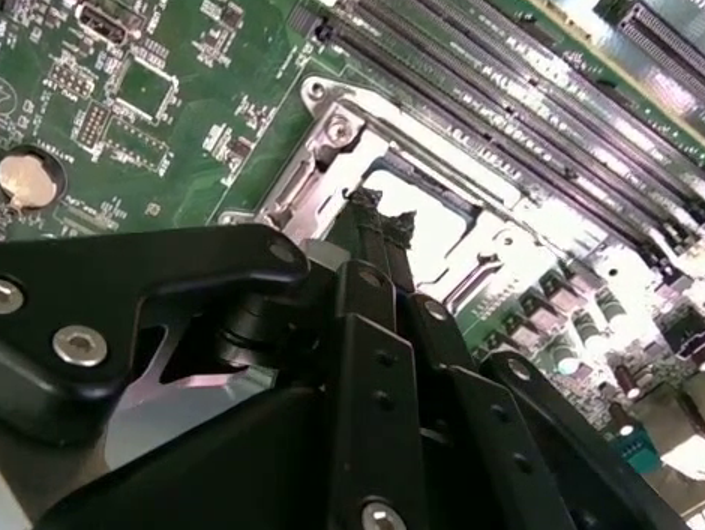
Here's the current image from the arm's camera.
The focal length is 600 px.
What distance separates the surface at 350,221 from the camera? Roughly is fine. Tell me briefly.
Its depth is about 15 centimeters.

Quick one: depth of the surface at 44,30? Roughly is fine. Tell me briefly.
Roughly 17 centimeters from the viewpoint.

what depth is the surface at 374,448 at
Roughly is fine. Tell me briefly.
That's 7 centimeters.

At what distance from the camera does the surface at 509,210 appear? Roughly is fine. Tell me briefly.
The surface at 509,210 sits about 20 centimeters away.

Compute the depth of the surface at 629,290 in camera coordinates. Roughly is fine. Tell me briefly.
About 23 centimeters.

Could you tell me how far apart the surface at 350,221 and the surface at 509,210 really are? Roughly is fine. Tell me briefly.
Around 8 centimeters, point to point.

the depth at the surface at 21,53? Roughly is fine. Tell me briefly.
Estimated at 18 centimeters.

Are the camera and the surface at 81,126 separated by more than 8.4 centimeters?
yes

